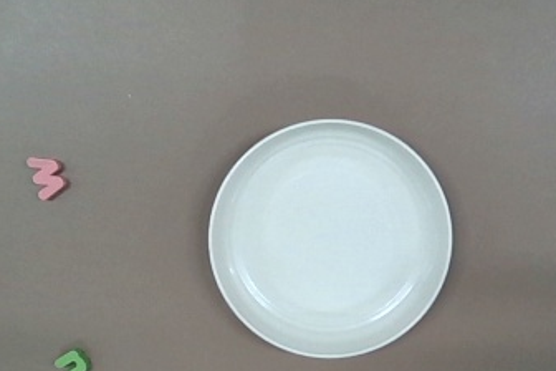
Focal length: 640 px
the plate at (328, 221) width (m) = 0.198
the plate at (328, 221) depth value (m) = 0.540
